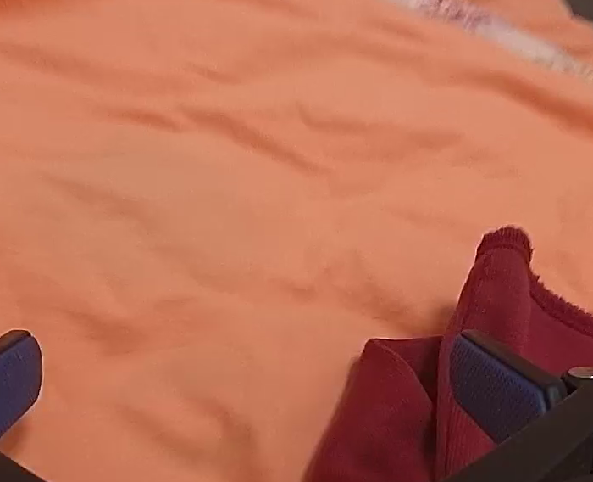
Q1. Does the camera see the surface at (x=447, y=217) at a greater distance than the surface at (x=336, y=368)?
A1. Yes

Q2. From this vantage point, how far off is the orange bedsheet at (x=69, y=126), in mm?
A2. Approx. 273 mm

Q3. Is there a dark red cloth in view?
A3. Yes

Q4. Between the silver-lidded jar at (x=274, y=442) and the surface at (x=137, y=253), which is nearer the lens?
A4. Not in the image

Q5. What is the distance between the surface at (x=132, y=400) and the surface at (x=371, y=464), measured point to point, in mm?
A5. Approx. 75 mm

